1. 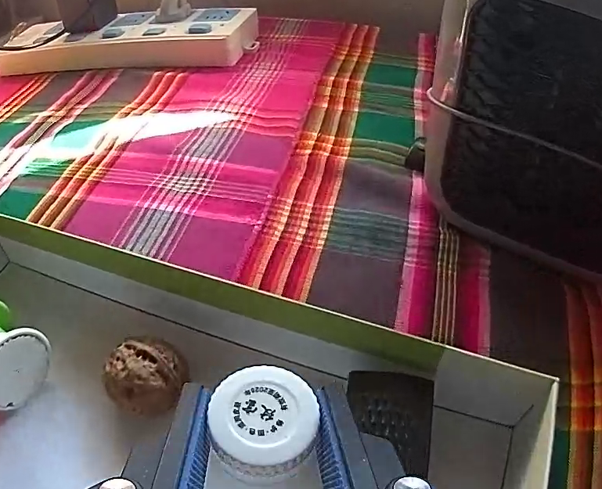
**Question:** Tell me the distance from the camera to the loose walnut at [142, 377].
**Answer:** The loose walnut at [142, 377] sits about 0.141 meters away.

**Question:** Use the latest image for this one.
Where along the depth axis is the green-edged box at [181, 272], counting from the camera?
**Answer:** Around 0.158 meters.

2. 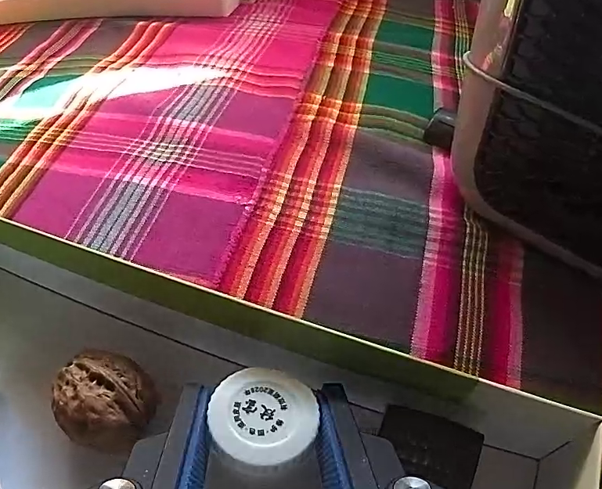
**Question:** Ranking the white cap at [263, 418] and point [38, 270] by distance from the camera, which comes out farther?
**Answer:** Point [38, 270], I'd say.

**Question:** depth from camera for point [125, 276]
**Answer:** About 0.126 meters.

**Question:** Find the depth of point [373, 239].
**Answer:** The depth is 0.177 meters.

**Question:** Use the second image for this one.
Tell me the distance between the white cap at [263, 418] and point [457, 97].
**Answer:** Best guess: 0.207 meters.

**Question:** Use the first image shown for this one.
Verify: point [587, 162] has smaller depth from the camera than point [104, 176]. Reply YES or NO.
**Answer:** YES.

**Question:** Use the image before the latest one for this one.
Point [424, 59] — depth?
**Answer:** Somewhere near 0.359 meters.

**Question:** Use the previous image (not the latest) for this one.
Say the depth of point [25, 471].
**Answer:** It's 0.137 meters away.

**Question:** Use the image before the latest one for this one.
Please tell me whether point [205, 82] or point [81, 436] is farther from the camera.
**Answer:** Farther: point [205, 82]

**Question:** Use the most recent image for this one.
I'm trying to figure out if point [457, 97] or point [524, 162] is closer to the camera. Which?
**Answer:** Point [524, 162], I think.

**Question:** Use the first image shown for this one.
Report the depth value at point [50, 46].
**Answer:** I'd estimate 0.365 meters.

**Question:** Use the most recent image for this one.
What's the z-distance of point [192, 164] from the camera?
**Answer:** Roughly 0.200 meters.

